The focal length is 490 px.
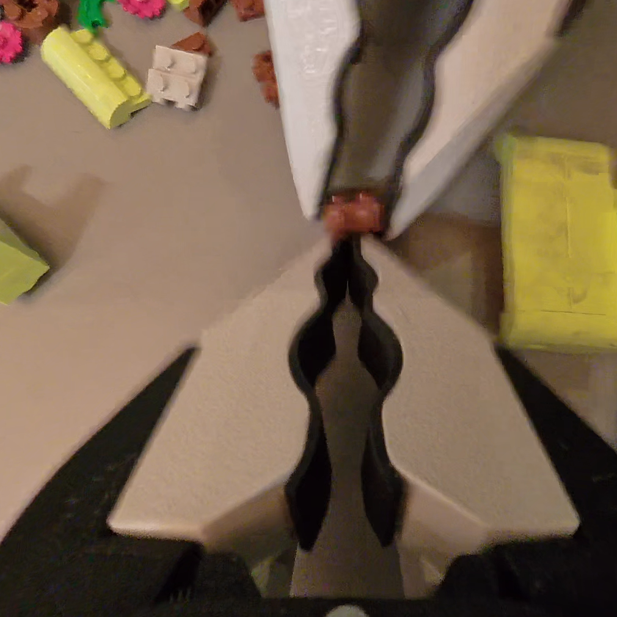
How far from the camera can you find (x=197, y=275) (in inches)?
6.31

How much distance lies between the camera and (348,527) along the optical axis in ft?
0.490

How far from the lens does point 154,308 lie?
0.159 m

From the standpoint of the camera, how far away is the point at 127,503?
0.230 feet

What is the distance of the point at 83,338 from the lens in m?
0.158

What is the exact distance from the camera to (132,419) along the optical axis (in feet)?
0.272

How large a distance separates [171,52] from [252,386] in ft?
0.412

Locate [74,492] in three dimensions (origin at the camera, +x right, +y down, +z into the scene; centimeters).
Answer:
(-3.2, 2.5, 7.2)

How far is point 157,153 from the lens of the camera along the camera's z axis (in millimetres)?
166

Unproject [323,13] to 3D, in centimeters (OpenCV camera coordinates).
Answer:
(0.4, -6.6, 10.9)

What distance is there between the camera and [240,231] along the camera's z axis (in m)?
0.162

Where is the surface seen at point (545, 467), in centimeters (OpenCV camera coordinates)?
(3.5, 2.3, 7.0)

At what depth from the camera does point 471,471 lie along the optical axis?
0.229 feet
